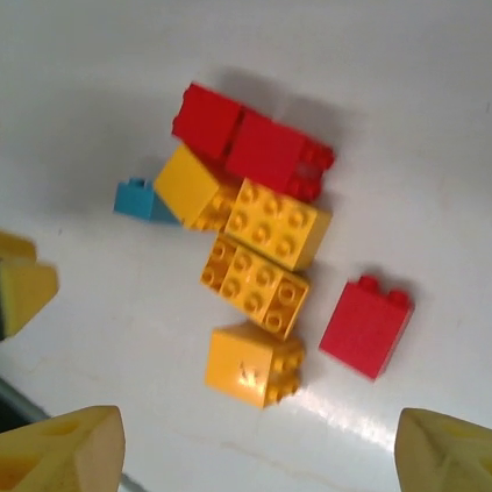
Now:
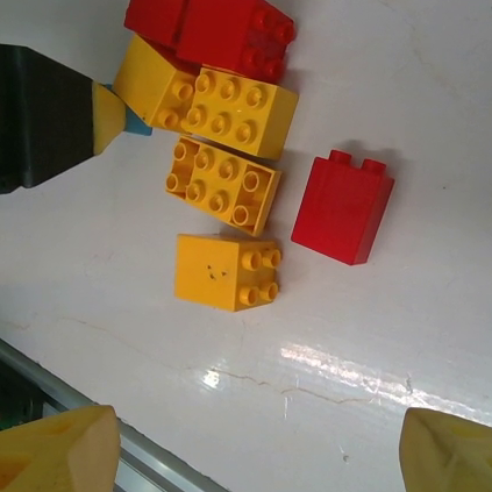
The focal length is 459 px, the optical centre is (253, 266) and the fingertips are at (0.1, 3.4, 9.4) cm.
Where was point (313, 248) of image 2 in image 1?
[338, 359]
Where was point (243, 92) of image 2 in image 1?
[285, 211]
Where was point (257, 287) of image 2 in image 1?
[283, 385]
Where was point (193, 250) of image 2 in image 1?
[227, 348]
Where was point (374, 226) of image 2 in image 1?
[393, 347]
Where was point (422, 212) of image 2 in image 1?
[437, 339]
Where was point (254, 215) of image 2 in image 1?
[286, 322]
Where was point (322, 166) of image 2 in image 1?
[353, 291]
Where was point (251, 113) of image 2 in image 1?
[291, 231]
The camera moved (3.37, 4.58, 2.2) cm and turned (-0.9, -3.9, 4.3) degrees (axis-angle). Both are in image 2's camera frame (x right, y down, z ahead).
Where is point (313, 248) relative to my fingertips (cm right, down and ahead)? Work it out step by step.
Same point in image 1: (338, 359)
Lens distortion: small
Without the rotation = (338, 359) rotated by (0.9, 3.9, -4.3) degrees = (377, 345)
Disparity in y = 345 - 248 = 97 px
Pixels from centre = 345 - 266 = 79 px
Depth = (focal length * move down - pixels from centre * move ahead) / disparity = (459 * 4.58 - 79 * 2.2) / 97 = (2102.22 - 173.8) / 97 = 1928.42 / 97 = 19.9 cm
Right of the camera = (x - centre x) * depth / focal length = (313 - 253) * 19.9 / 459 = 2.6 cm
Down from the camera = (y - centre y) * depth / focal length = (248 - 266) * 19.9 / 459 = -0.8 cm
From the fingertips = (right, down, depth) - fingertips = (2.6, -0.8, 19.9) - (0.1, 3.4, 9.4) = (2.5, -4.2, 10.5) cm
Is that point where the fingertips would close? no
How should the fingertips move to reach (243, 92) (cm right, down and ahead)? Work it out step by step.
Same point in image 1: (285, 211)
Lens distortion: small
Without the rotation = (285, 211) rotated by (0.9, 3.9, -4.3) degrees = (312, 200)
Disparity in y = 200 - 92 = 108 px
Pixels from centre = 200 - 266 = -66 px
Depth = (focal length * move down - pixels from centre * move ahead) / disparity = (459 * 4.58 - (-66) * 2.2) / 108 = (2102.22 - (-145.2)) / 108 = 2247.42 / 108 = 20.8 cm
Right of the camera = (x - centre x) * depth / focal length = (243 - 253) * 20.8 / 459 = -0.5 cm
Down from the camera = (y - centre y) * depth / focal length = (92 - 266) * 20.8 / 459 = -7.9 cm
From the fingertips = (right, down, depth) - fingertips = (-0.5, -7.9, 20.8) - (0.1, 3.4, 9.4) = (-0.6, -11.3, 11.4) cm
Is that point where the fingertips would close? no
